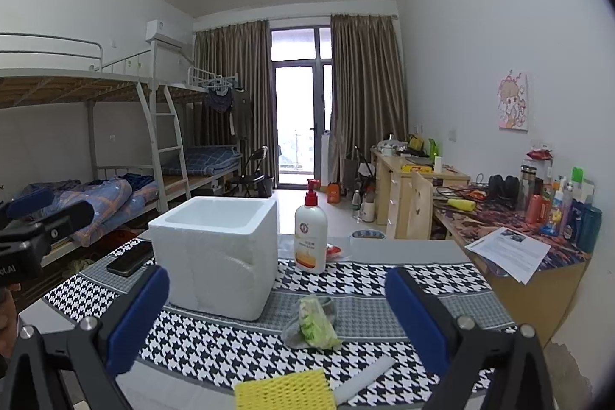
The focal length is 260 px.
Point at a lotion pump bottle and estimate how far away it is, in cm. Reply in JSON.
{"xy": [310, 234], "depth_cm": 50.1}
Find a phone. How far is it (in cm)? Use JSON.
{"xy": [132, 259], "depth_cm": 54.8}
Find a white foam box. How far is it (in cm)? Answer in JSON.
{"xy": [218, 252], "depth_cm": 35.7}
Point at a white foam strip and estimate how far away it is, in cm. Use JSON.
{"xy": [364, 374], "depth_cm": 25.9}
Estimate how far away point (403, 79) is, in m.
3.187
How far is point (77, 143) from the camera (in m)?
2.066
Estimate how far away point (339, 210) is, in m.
3.117
